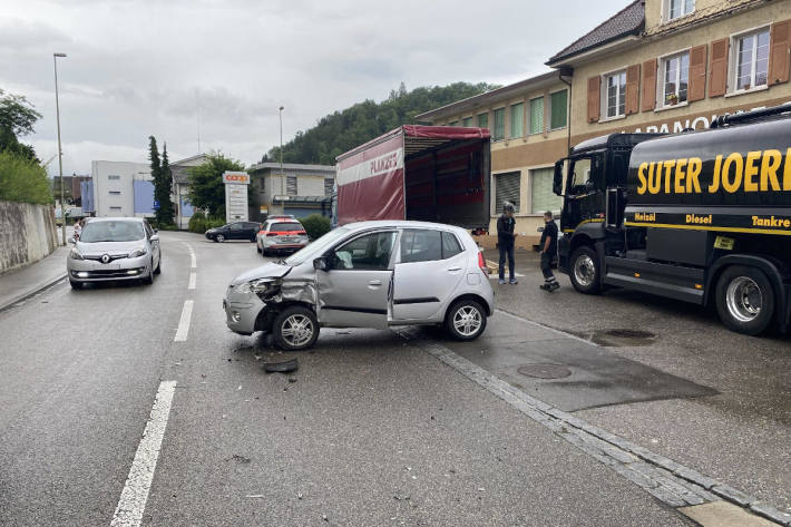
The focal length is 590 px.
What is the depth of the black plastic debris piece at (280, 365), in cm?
656.6
